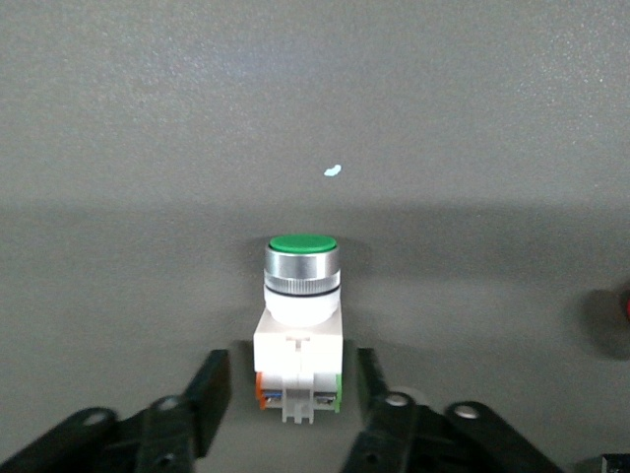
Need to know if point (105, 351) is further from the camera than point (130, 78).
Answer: yep
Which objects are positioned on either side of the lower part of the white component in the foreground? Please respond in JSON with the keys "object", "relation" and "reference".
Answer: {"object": "black gripper fingers", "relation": "on either side of", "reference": "white component"}
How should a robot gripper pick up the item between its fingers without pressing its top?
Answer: The gripper should close gently on the sides of the white body and avoid pushing down on the cap.
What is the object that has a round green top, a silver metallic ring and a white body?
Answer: It is a push-button switch.
